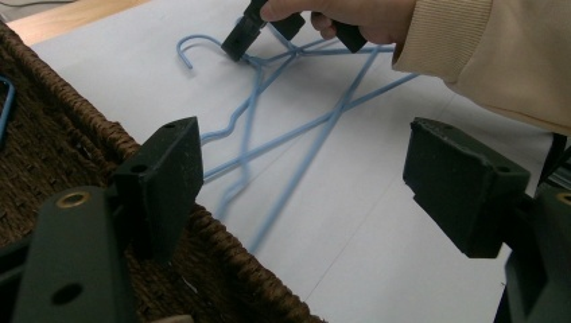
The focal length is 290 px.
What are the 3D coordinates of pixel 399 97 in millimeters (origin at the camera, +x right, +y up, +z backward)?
(130, 73, -332)

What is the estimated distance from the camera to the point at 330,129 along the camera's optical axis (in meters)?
0.29

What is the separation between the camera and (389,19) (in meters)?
0.26

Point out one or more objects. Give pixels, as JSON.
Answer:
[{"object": "hangers", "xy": [299, 131]}]

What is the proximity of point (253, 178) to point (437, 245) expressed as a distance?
6.24 inches

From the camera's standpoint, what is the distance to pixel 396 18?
254 millimetres

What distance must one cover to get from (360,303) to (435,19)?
23.2 centimetres

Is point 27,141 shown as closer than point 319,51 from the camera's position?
Yes

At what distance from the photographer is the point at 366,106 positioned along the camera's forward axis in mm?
318

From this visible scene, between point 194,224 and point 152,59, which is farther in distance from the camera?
point 152,59

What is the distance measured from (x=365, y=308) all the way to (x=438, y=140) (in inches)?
6.01

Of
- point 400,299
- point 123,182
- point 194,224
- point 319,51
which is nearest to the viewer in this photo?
point 123,182

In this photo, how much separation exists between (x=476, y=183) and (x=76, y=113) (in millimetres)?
161

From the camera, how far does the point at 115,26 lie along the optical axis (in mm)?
355

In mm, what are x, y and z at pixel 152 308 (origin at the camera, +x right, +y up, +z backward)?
(-84, -93, -183)

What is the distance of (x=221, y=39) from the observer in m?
0.36

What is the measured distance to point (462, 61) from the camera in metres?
0.25

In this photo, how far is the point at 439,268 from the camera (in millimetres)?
221
